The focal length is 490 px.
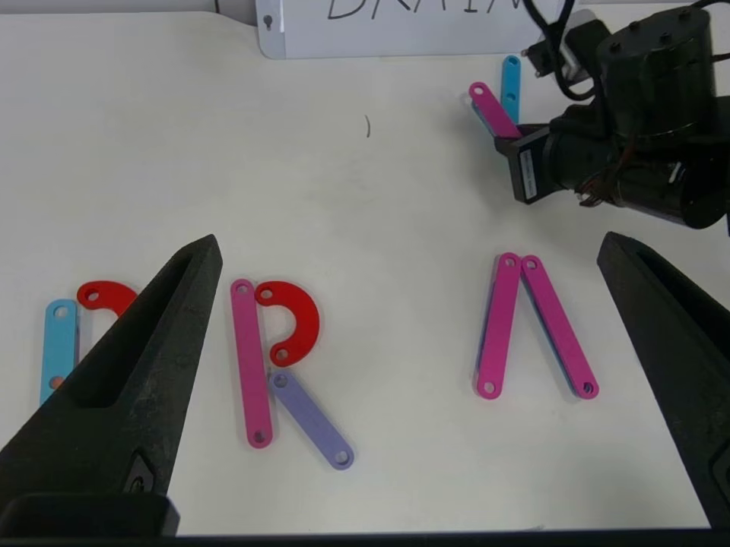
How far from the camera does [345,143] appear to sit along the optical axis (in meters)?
0.473

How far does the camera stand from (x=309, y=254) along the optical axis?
16.54 inches

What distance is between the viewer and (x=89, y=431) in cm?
7.2

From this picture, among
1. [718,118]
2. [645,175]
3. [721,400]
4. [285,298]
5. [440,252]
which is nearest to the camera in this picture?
[721,400]

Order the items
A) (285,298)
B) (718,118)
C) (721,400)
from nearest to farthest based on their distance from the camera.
(721,400), (718,118), (285,298)

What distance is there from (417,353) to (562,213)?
0.213 meters

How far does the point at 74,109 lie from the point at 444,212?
353 mm

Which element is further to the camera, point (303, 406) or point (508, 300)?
point (508, 300)

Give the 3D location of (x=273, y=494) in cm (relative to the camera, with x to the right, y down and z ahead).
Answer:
(-6.4, 15.4, 34.4)

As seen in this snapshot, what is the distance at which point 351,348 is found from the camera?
393 mm

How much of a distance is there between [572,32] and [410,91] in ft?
0.628

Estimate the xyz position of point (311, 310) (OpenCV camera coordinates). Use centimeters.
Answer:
(-4.3, 3.0, 39.7)

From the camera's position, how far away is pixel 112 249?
0.398 metres

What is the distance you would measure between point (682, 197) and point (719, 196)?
26mm

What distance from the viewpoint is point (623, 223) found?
19.13 inches

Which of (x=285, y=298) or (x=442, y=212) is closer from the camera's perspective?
(x=285, y=298)

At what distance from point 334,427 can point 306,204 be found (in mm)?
193

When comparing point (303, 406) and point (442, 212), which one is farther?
point (442, 212)

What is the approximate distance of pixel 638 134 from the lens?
1.069ft

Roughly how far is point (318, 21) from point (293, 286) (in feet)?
0.953

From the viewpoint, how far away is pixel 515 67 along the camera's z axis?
55.3 centimetres

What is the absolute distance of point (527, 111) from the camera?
1.749ft

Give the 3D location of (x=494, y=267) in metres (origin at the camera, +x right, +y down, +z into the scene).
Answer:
(0.118, -0.005, 0.442)
